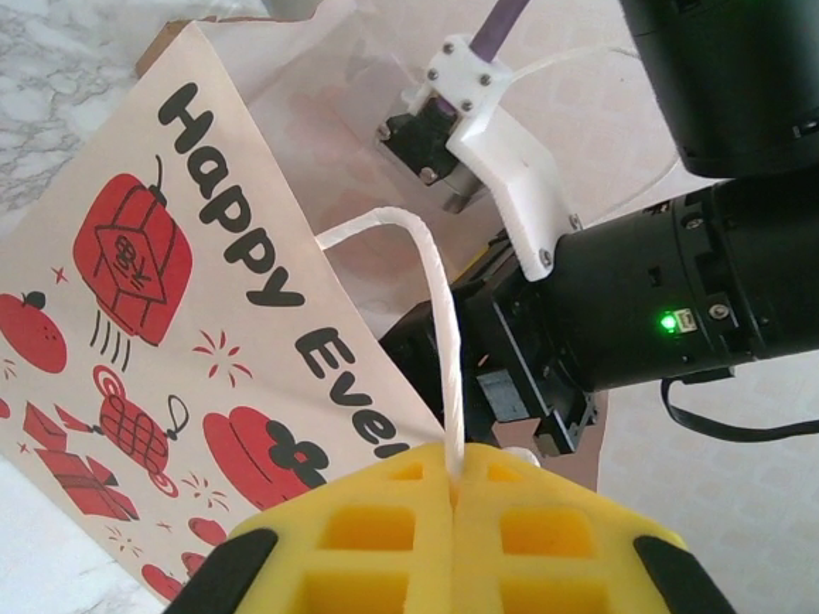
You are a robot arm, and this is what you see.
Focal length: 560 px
### The gripper needs to line up with the paper gift bag near (195, 374); what side-to-side move does that take? A rough figure will do. Spell it out.
four inches left

### Forward distance along the approach axis, fingertips to the paper gift bag near (195, 374)? A rough figure will do. Spell it out.
three inches

